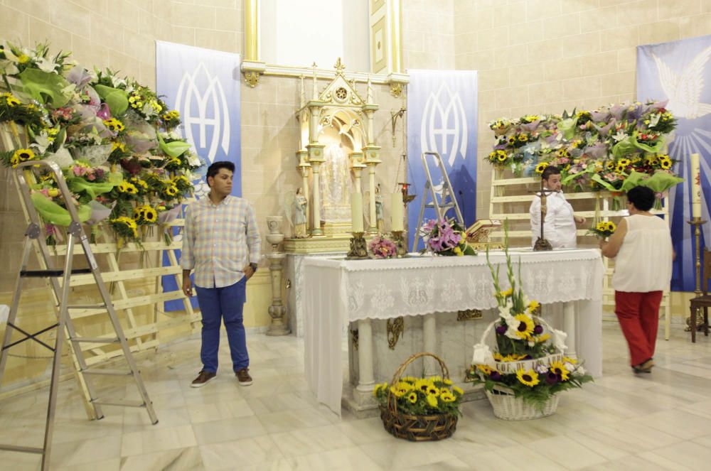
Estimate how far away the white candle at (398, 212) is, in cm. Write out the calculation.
Endpoints: (397, 191), (397, 232)
Physical size ~ 29.4 cm
Apparent size = 232 - 191 = 41 px
Focal length ~ 560 px
Distance = focal length * physical size / apparent size = 560 * 29.4 / 41 = 401.6 cm
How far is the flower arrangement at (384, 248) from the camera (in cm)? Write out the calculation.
Endpoints: (368, 246), (396, 246)
Physical size ~ 19.4 cm
Apparent size = 396 - 368 = 28 px
Distance = focal length * physical size / apparent size = 560 * 19.4 / 28 = 388.0 cm
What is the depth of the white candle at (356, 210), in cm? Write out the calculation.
Endpoints: (356, 192), (358, 233)
Physical size ~ 28.9 cm
Apparent size = sqrt((358 - 356)**2 + (233 - 192)**2) = 41 px
Distance = focal length * physical size / apparent size = 560 * 28.9 / 41 = 394.7 cm
